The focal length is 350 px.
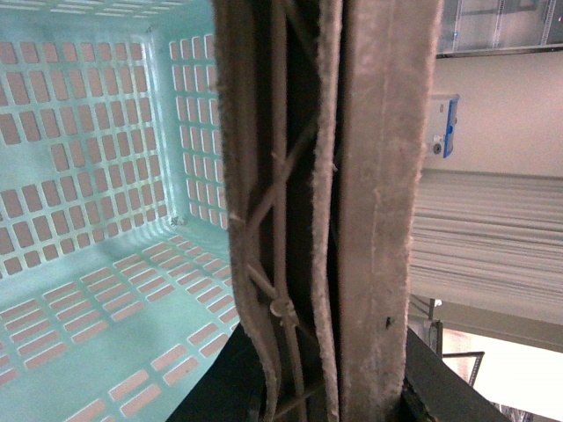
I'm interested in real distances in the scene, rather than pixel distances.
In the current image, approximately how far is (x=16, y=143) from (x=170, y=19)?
15.3 centimetres

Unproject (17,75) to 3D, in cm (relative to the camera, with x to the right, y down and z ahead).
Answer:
(-19.1, -10.2, 25.2)

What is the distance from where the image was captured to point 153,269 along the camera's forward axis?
13.04 inches

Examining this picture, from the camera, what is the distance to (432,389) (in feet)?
0.216

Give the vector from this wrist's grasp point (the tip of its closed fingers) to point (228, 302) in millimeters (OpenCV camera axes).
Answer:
(-54, 52, 196)

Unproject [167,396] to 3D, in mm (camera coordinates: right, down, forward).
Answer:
(-74, 118, 228)

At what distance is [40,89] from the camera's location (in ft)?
0.865

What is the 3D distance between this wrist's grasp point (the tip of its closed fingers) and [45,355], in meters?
0.240

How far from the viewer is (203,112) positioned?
316 millimetres

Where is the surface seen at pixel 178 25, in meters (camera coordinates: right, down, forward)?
(-0.085, -0.158, 0.289)

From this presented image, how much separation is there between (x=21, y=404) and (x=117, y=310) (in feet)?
0.279

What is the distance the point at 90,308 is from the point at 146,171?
0.135 meters

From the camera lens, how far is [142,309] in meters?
0.289

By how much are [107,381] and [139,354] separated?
26mm

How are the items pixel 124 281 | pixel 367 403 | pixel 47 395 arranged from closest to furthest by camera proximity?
pixel 367 403, pixel 47 395, pixel 124 281

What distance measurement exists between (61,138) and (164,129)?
9.3 cm

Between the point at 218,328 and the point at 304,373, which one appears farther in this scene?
the point at 218,328

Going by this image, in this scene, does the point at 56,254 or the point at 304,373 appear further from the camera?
the point at 56,254

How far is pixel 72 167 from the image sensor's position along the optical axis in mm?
295

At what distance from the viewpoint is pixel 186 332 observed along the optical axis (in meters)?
0.271

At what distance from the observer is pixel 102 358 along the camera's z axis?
0.814 feet

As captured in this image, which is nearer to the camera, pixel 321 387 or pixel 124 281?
pixel 321 387

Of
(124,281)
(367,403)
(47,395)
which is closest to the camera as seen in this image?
(367,403)

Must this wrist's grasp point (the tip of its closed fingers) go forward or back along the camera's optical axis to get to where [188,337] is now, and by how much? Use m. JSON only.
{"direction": "forward", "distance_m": 0.166}

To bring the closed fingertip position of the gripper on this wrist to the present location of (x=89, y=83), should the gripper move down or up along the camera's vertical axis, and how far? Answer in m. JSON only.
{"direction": "up", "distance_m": 0.131}

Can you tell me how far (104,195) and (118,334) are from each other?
0.419 ft

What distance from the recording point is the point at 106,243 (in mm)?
333
